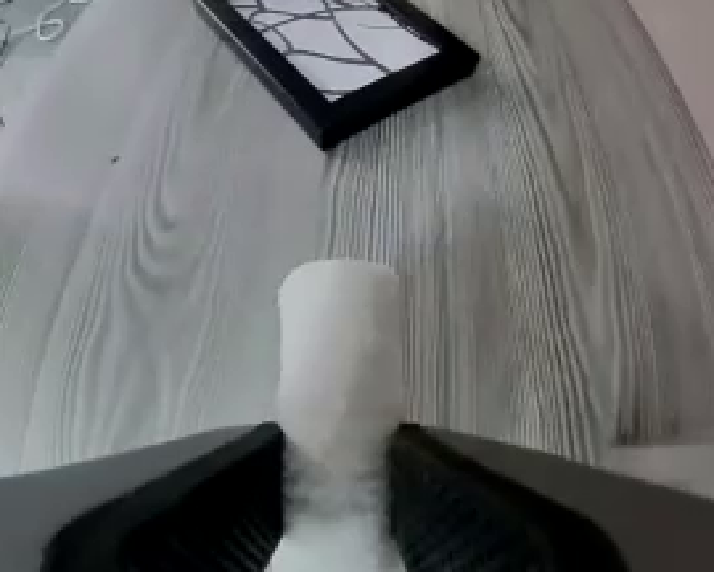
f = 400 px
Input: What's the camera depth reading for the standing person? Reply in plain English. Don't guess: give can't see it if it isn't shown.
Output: can't see it
